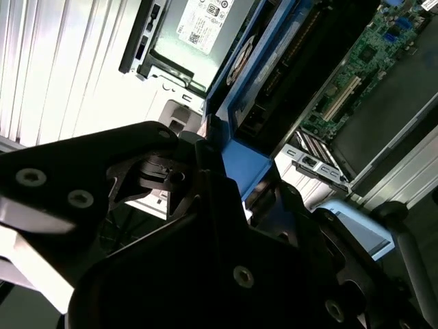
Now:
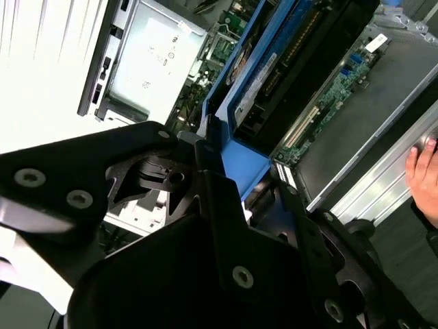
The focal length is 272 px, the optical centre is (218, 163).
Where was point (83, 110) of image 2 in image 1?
[125, 66]
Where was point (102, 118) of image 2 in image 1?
[145, 76]
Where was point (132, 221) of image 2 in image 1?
[155, 204]
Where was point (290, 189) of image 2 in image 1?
on the gripper
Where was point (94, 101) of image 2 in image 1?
[138, 57]
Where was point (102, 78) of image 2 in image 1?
[149, 29]
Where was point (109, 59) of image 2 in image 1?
[158, 7]
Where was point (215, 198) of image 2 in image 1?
on the gripper
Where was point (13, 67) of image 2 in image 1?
[38, 35]
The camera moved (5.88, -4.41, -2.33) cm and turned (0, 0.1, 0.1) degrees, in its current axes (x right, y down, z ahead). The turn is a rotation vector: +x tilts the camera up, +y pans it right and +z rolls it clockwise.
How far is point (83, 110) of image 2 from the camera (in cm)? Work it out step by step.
Match in image 1: (125, 66)
Lens distortion: small
With the camera's turn undone = (125, 66) rotated by (0, -0.1, -0.1) degrees = (124, 66)
Parallax in y = 66 - 110 = -44 px
Pixels from centre = 66 - 163 = -97 px
Depth = (focal length × move down - pixels from centre × move ahead) / parallax = (272 × (-4.41) - (-97) × (-2.33)) / (-44) = (-1199.52 - 226.01) / (-44) = -1425.53 / (-44) = 32.4 cm
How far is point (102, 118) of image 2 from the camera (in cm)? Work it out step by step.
Match in image 1: (145, 76)
Lens distortion: small
With the camera's turn undone = (145, 76) rotated by (0, -0.1, -0.1) degrees = (144, 76)
Parallax in x = 144 - 102 = 42 px
Pixels from centre = 144 - 218 = -74 px
Depth = (focal length × move right - pixels from centre × move ahead) / parallax = (272 × 5.88 - (-74) × (-2.33)) / 42 = (1599.36 - 172.42) / 42 = 1426.94 / 42 = 34.0 cm
